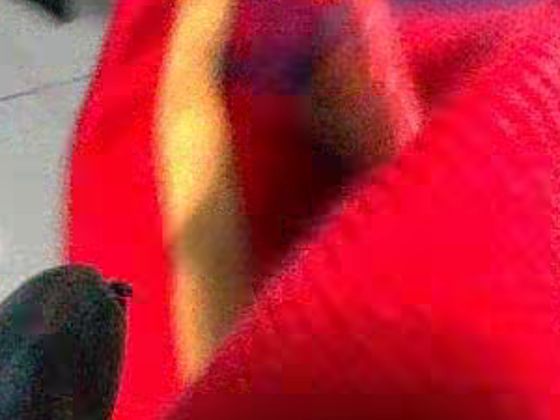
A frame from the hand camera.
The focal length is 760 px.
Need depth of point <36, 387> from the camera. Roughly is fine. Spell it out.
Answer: three inches
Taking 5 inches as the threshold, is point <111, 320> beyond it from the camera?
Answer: nope
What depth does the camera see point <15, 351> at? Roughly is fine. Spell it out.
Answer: three inches
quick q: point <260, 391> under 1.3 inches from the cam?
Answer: nope
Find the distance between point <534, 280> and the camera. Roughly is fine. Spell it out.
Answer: two inches
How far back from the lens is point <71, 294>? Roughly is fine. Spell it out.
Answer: three inches
